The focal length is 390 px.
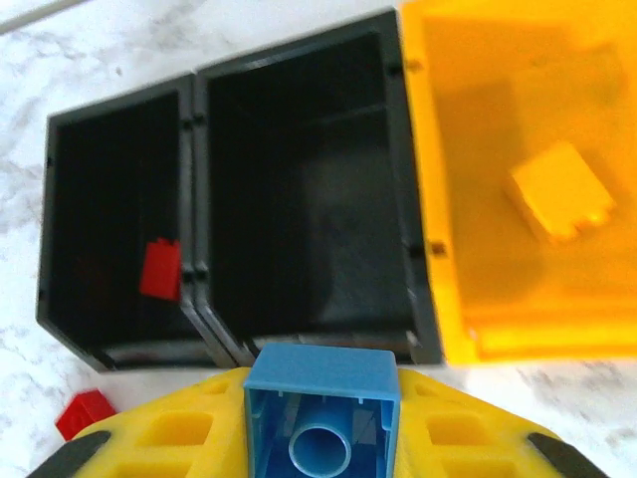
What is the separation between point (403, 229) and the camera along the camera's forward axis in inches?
6.95

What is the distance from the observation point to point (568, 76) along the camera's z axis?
0.230 m

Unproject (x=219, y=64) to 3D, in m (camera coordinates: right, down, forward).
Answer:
(-0.057, -0.103, 0.226)

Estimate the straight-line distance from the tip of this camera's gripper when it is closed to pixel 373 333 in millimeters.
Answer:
120

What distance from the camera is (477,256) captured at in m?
0.234

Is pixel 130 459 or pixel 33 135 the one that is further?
pixel 33 135

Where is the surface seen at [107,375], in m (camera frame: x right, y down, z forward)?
(-0.172, 0.110, 0.318)

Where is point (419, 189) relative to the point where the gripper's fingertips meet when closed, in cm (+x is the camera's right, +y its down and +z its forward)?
(4.5, -6.0, 8.4)

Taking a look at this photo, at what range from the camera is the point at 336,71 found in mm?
227

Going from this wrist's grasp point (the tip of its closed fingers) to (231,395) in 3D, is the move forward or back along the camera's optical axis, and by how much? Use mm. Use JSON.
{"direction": "back", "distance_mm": 17}

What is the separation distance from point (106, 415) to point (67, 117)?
0.221 meters

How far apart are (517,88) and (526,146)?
0.125 feet

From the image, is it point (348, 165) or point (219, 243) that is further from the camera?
point (348, 165)

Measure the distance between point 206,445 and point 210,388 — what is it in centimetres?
2.1

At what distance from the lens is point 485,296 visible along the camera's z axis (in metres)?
0.229

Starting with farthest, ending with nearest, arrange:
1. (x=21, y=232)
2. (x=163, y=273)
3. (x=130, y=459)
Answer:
1. (x=21, y=232)
2. (x=163, y=273)
3. (x=130, y=459)

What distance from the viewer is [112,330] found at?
0.286 metres

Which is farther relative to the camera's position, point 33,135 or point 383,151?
point 33,135

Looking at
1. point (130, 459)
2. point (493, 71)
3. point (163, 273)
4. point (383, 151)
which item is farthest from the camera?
point (163, 273)

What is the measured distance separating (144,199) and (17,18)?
0.306m

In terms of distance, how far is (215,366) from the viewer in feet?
0.827

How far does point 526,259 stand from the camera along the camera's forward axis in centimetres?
22.5

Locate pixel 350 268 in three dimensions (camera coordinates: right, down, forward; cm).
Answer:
(2.2, 1.7, 26.0)

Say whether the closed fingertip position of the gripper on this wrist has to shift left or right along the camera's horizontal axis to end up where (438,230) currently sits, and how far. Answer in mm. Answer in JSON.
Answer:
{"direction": "right", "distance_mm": 52}

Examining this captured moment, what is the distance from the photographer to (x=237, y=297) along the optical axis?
227 millimetres

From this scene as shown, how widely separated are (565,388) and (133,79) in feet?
1.347

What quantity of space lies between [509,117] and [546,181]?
0.199ft
